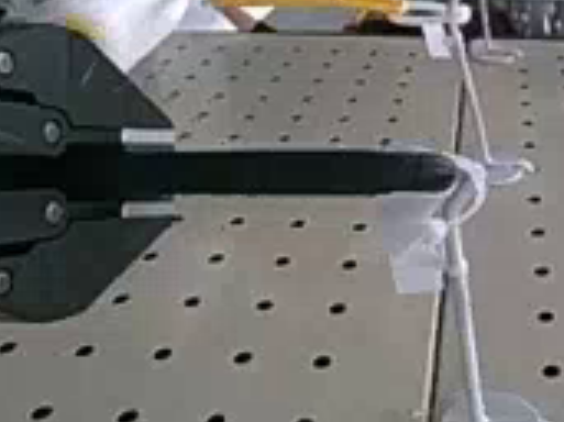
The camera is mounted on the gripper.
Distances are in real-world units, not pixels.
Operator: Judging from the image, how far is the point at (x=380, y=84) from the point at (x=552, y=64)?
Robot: 128mm
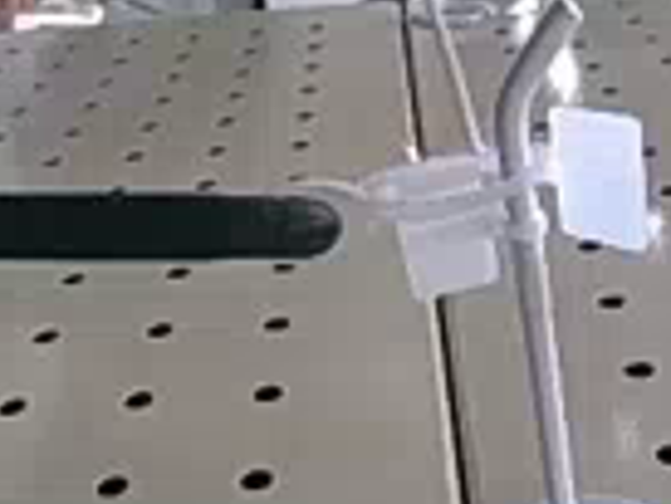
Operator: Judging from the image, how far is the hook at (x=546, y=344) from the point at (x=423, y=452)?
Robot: 67mm
